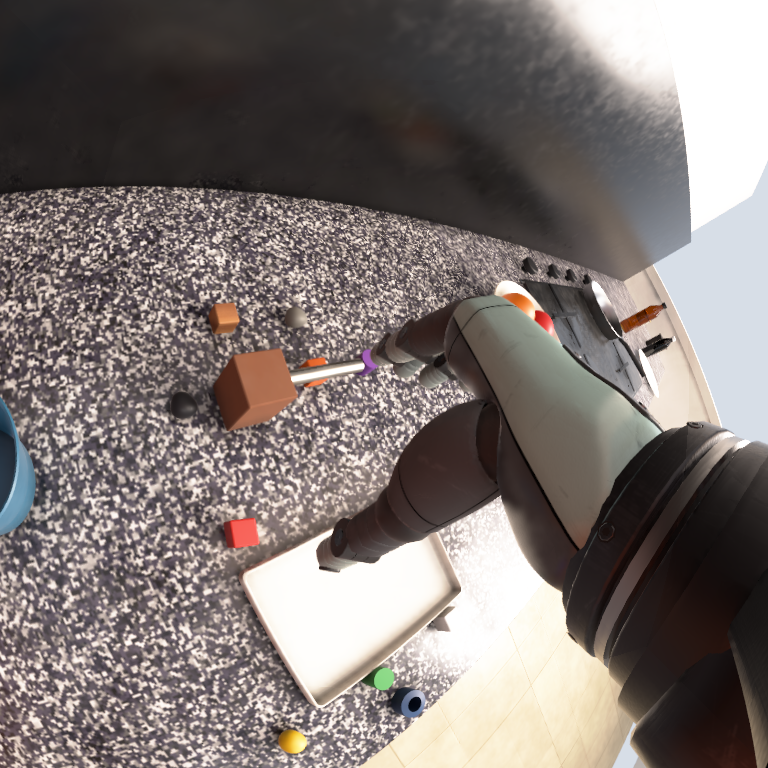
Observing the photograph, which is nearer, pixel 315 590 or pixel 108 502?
pixel 108 502

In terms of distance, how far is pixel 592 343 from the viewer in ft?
3.883

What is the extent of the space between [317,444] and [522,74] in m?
0.602

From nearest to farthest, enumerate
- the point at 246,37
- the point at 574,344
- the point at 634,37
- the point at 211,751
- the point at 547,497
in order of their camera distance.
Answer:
the point at 547,497, the point at 211,751, the point at 246,37, the point at 634,37, the point at 574,344

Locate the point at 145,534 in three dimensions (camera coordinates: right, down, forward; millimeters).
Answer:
(-206, 130, 274)

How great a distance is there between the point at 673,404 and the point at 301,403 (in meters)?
3.317

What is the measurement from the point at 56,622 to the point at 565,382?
378mm

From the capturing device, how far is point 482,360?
11.0 cm

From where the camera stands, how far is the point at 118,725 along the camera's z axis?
0.583ft

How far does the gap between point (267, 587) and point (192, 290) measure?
323 millimetres

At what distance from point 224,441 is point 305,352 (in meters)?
0.153

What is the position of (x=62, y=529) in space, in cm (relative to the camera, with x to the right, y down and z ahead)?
(-26.6, 12.0, 22.8)

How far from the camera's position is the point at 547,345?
0.102 meters

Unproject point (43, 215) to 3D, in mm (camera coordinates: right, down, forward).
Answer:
(-387, -191, 291)

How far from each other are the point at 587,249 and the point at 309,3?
1489 millimetres

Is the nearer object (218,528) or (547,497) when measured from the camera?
(547,497)

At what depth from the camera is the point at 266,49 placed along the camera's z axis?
28.8 centimetres

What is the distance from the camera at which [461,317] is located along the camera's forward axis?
130mm

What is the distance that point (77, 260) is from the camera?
0.310 meters

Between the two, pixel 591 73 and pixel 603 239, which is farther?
pixel 603 239

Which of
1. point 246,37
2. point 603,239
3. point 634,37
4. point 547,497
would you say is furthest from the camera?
point 603,239

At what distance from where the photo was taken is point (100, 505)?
258 mm

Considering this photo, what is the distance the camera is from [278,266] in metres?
0.484
